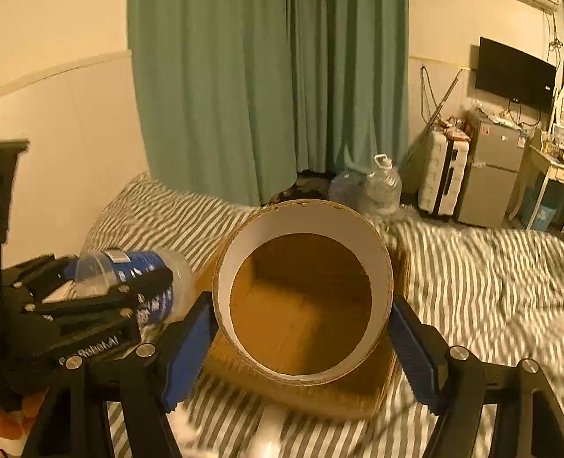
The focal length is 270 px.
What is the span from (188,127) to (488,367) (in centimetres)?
129.0

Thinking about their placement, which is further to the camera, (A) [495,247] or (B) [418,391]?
(A) [495,247]

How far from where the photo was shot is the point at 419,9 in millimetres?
1334

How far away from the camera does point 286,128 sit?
2066 millimetres

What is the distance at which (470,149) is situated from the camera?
1.485 m

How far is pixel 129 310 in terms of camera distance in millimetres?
122

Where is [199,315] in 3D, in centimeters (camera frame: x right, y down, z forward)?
(-3.1, 3.2, 9.3)

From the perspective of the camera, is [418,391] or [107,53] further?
[107,53]

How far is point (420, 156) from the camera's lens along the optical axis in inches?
77.04

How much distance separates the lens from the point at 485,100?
1467 millimetres

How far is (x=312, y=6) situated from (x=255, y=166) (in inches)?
57.13

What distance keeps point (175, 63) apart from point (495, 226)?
7.598ft

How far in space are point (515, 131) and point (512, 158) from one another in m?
0.198

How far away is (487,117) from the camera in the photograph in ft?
4.453

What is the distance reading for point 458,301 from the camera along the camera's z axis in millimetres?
416

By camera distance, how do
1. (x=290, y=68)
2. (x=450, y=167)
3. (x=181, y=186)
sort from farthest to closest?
(x=290, y=68), (x=450, y=167), (x=181, y=186)

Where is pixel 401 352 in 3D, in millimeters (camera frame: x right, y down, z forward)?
(42, 45, 84)

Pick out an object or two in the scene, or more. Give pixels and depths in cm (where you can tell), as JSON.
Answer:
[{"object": "white-lined cardboard ring", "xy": [380, 247]}, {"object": "jar", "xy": [127, 278], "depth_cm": 15.5}]
